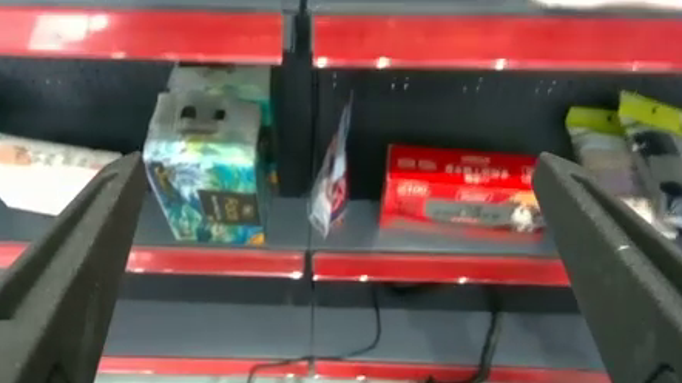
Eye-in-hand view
Measured in 3D, the distance from pixel [209, 74] to pixel [628, 119] is 0.656 meters.
Pixel [209, 74] appears at a camera distance of 0.651 meters.
The camera depth at pixel [343, 192] is 0.687 meters.
Pixel [509, 96] is at a depth of 0.845 meters.
